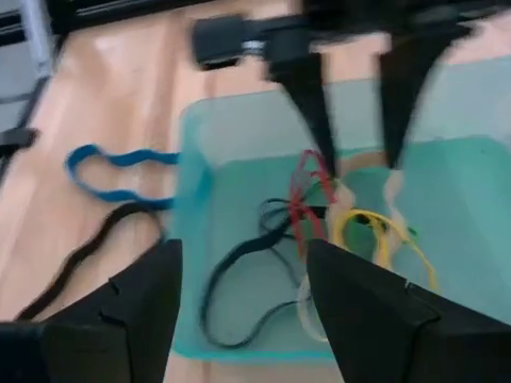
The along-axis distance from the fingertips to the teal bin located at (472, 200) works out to 13.1 centimetres.
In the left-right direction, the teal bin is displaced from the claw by 17.6 centimetres to the right.
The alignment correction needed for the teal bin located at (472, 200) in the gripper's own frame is 17.6 centimetres to the right and 3.4 centimetres down.
